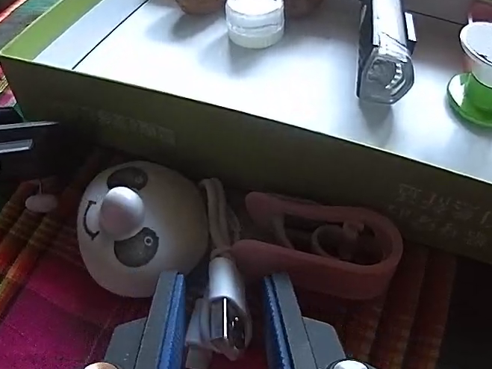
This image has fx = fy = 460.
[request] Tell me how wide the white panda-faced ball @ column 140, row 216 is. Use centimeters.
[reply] about 3.9 cm
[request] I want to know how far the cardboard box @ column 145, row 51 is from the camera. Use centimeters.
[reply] about 21.6 cm
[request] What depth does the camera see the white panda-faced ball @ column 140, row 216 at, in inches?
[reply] about 5.1 in
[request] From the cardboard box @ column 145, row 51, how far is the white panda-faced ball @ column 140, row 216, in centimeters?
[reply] about 11.2 cm
